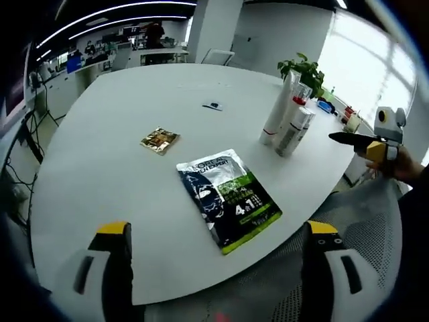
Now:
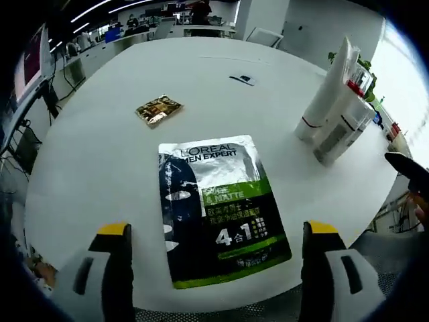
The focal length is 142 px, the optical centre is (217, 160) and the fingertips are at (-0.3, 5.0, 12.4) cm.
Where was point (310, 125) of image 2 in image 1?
[269, 133]
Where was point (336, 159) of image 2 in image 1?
[293, 151]
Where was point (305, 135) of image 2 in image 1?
[267, 140]
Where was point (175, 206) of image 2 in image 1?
[203, 201]
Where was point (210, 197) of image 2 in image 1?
[223, 189]
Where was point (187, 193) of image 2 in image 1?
[208, 191]
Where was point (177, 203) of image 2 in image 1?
[204, 199]
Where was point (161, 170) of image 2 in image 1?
[185, 181]
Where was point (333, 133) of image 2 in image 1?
[286, 136]
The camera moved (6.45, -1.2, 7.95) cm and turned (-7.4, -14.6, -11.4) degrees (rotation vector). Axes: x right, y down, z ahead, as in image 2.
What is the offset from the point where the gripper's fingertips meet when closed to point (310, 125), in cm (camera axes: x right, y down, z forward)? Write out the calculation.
Match in image 1: (269, 133)
Lens distortion: too large to triangulate
Estimated depth ≈ 17.9 cm
Right of the camera ≈ 14.2 cm
Down from the camera ≈ -5.3 cm
From the fingertips = (right, down, depth) - fingertips = (14.2, -5.3, 17.9) - (-0.3, 5.0, 12.4) = (14.5, -10.3, 5.5) cm
Between the fingers? no
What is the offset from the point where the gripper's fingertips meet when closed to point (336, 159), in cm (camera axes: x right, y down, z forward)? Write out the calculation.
Match in image 1: (293, 151)
Lens distortion: too large to triangulate
Estimated depth ≈ 18.4 cm
Right of the camera ≈ 21.0 cm
Down from the camera ≈ -0.2 cm
From the fingertips = (right, down, depth) - fingertips = (21.0, -0.2, 18.4) - (-0.3, 5.0, 12.4) = (21.3, -5.2, 6.0) cm
Between the fingers? no
